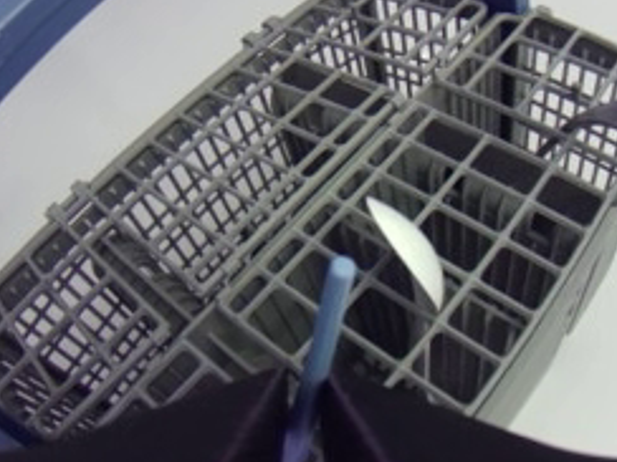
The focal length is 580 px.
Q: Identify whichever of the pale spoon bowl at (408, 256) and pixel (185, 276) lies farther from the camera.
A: pixel (185, 276)
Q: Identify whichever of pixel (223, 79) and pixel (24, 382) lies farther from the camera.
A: pixel (223, 79)
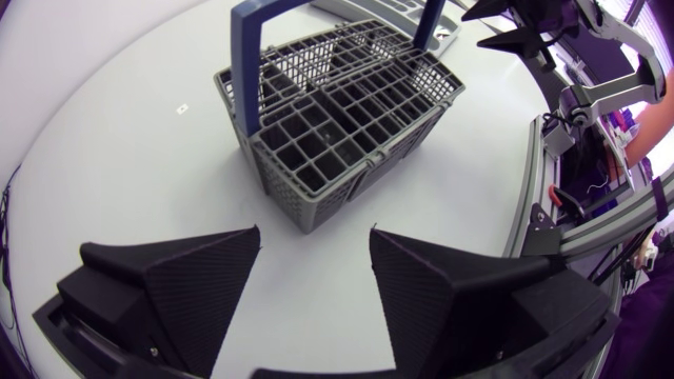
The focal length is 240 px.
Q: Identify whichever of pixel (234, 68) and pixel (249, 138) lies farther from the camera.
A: pixel (249, 138)
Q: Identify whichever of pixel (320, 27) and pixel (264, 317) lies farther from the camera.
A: pixel (320, 27)
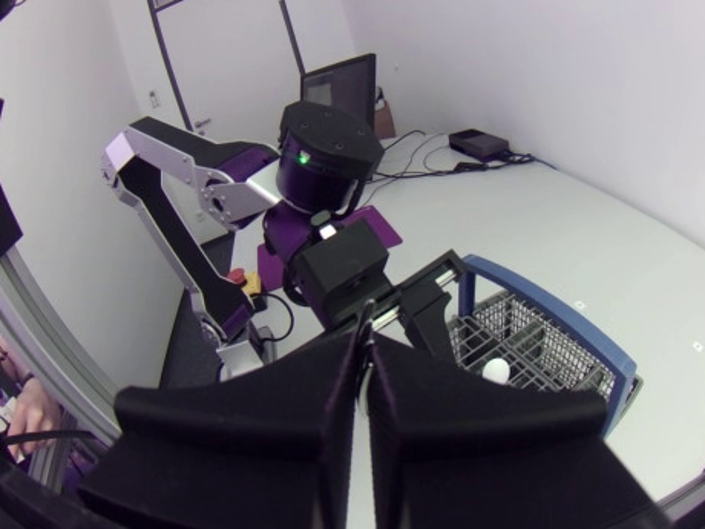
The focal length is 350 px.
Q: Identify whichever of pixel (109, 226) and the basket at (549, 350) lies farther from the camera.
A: pixel (109, 226)
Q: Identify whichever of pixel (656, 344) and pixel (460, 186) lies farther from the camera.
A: pixel (460, 186)
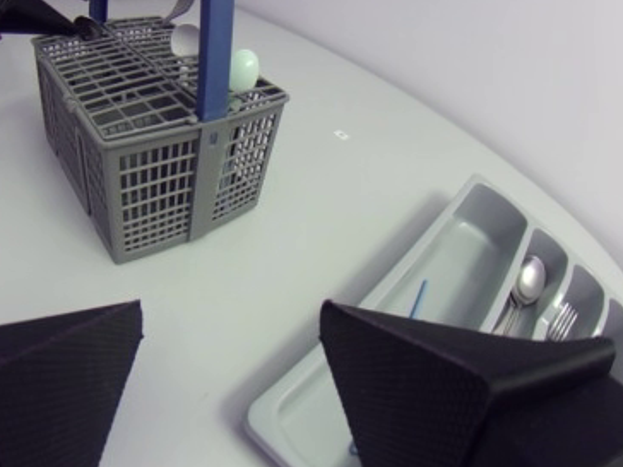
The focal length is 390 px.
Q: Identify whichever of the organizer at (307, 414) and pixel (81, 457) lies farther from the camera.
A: organizer at (307, 414)
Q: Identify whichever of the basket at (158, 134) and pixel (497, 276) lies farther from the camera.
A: pixel (497, 276)
